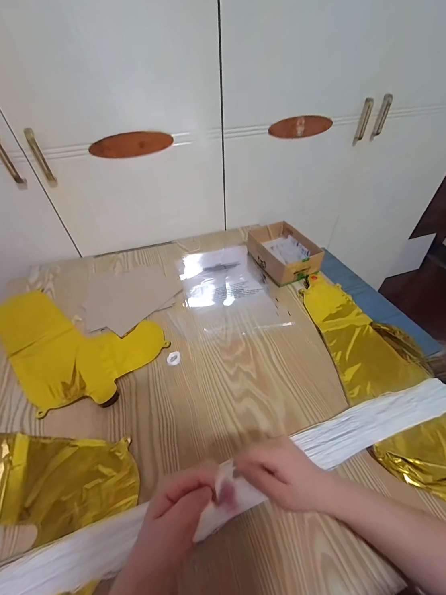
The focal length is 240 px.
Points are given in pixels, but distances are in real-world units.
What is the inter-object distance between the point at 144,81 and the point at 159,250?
411 millimetres

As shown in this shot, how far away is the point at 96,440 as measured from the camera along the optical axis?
375 millimetres

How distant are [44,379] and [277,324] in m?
0.471

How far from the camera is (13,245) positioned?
73.6 centimetres

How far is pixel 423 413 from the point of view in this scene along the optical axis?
0.382 metres

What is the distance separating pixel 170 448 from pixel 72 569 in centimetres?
15.3

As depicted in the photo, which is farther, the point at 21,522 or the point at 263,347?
the point at 263,347

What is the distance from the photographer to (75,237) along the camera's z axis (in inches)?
27.01

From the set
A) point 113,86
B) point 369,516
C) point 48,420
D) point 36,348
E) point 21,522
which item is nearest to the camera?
point 369,516

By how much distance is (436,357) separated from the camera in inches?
29.75

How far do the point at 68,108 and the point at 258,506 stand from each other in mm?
895

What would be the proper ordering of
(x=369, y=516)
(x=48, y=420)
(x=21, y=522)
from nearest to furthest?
(x=369, y=516) < (x=21, y=522) < (x=48, y=420)

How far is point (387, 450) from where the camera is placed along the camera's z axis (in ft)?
1.177

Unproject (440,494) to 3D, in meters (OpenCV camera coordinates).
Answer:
(0.299, 0.270, 0.328)

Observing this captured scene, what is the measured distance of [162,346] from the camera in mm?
493

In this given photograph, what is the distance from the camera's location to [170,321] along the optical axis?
1.767 ft

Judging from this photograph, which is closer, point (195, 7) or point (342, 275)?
point (195, 7)

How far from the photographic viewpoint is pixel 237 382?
1.443 ft

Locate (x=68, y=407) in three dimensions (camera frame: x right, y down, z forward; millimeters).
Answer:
(-268, 191, 415)

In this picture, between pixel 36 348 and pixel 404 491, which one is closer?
pixel 404 491

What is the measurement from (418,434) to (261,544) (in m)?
0.281

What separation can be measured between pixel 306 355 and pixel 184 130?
2.117ft

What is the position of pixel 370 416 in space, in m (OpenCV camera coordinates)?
(0.234, 0.189, 0.380)
